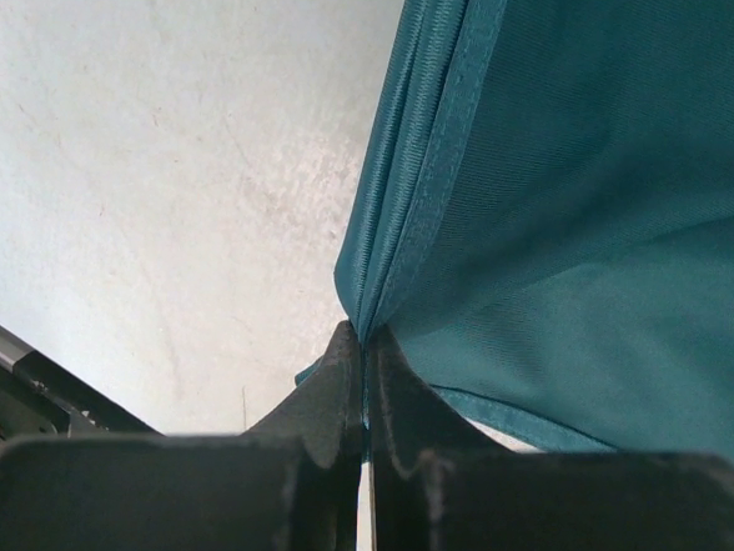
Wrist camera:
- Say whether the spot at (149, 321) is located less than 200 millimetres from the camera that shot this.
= no
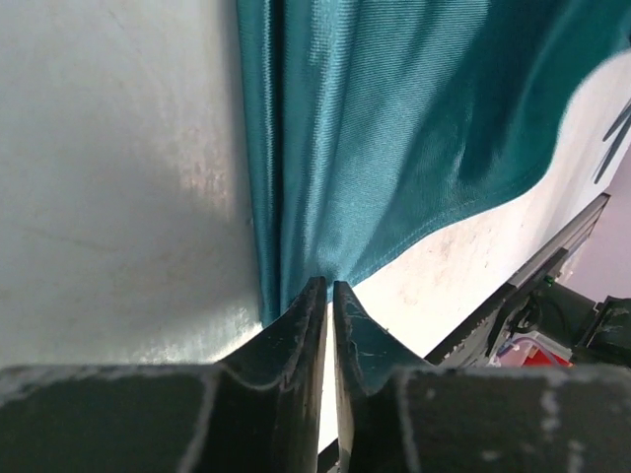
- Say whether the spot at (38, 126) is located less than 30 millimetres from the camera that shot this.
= no
